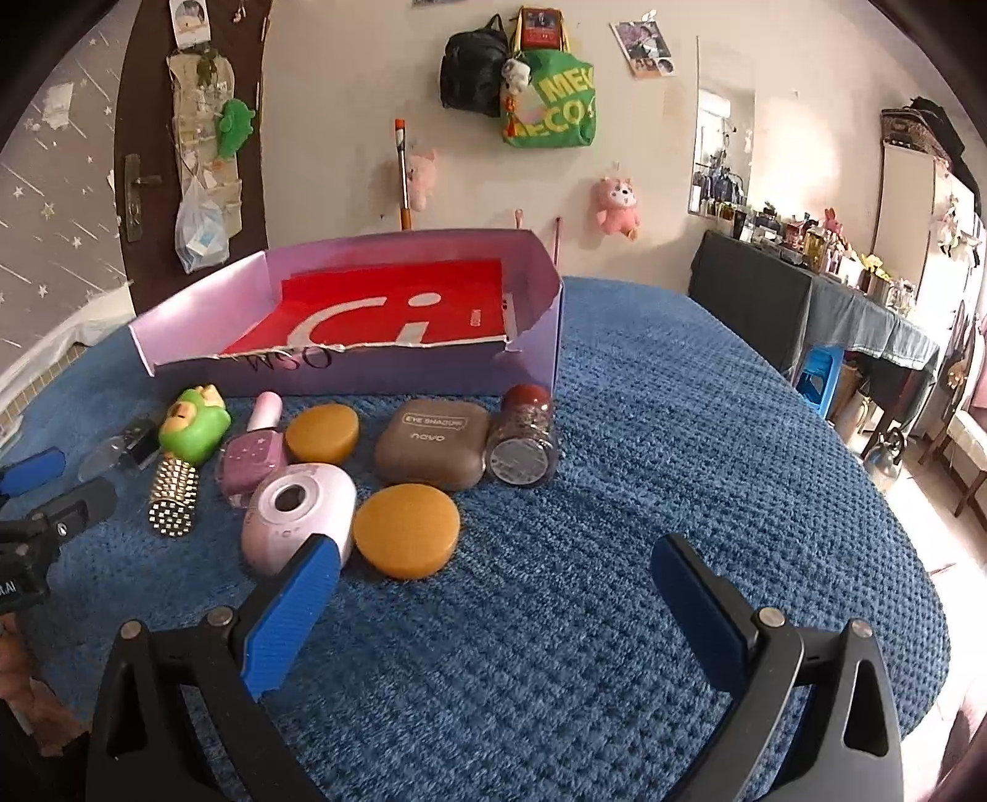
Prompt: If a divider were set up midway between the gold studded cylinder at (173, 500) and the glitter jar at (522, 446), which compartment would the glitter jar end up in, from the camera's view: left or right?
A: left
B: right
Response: B

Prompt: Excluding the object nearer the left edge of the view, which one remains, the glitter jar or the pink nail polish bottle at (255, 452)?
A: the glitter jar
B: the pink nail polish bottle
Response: A

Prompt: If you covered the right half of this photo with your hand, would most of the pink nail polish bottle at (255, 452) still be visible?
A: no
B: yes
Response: B

